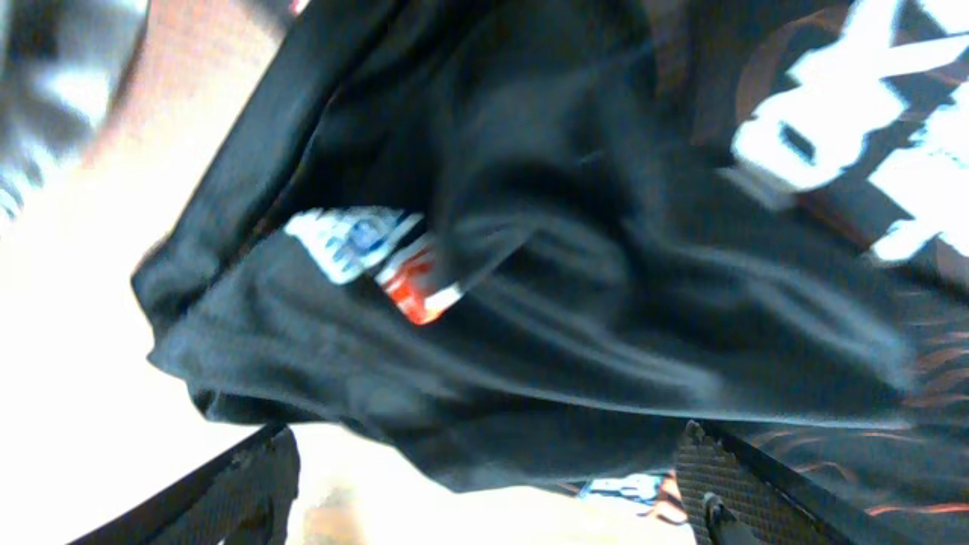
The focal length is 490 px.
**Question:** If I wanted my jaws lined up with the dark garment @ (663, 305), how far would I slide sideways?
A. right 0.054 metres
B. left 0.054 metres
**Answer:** A.

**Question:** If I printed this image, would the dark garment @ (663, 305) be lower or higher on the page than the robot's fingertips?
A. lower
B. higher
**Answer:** B.

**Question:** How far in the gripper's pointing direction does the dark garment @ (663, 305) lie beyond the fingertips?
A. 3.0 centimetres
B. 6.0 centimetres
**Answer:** B.

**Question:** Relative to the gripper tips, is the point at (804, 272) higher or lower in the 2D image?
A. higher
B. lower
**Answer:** A.

